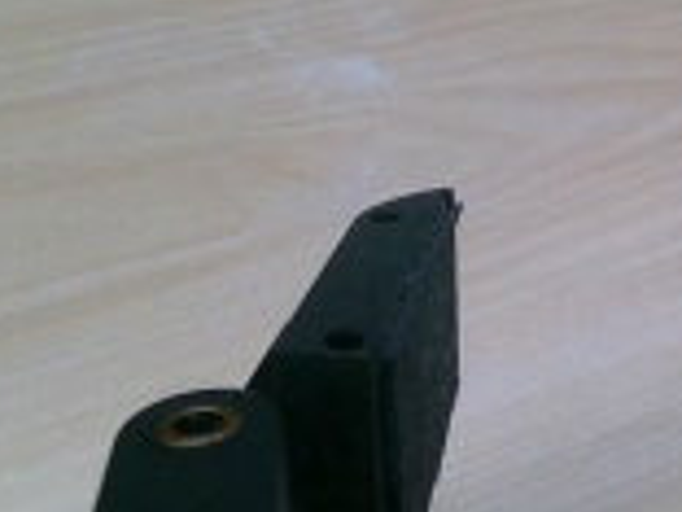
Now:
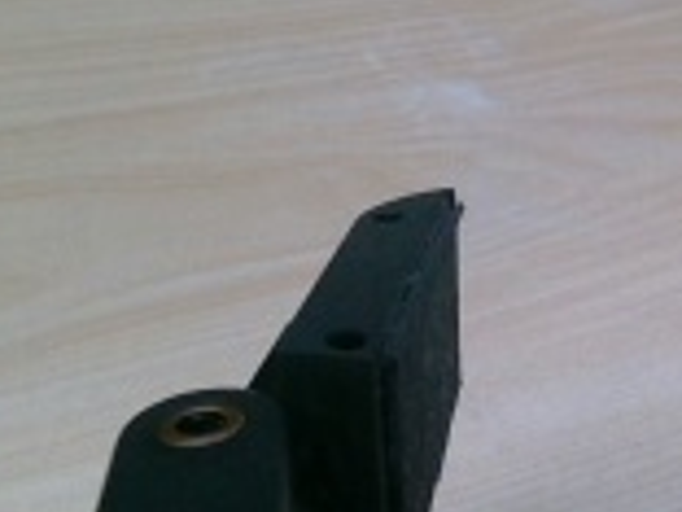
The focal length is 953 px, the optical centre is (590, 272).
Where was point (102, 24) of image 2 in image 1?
out of view
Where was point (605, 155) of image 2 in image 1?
[509, 125]
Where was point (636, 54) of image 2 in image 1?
[541, 17]
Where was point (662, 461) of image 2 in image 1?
[572, 444]
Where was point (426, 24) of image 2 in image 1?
out of view
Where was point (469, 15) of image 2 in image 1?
out of view
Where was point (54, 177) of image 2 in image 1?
out of view
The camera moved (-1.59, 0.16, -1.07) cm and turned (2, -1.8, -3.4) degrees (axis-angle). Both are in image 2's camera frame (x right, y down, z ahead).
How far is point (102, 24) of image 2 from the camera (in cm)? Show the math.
Match in image 1: out of view, so can't triangulate
Depth ~ 27.1 cm
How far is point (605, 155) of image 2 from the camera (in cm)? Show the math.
Match in image 1: (509, 125)
Lens distortion: small
With the camera's turn undone = (509, 125) rotated by (-2, 1.8, 3.4) degrees = (547, 156)
Shift in x = 547 - 605 = -58 px
Pixels from centre = 547 - 590 = -43 px
Depth = (focal length * move right - pixels from centre * move ahead) / shift = (953 * (-1.59) - (-43) * (-1.07)) / (-58) = (-1515.27 - 46.01) / (-58) = -1561.28 / (-58) = 26.9 cm
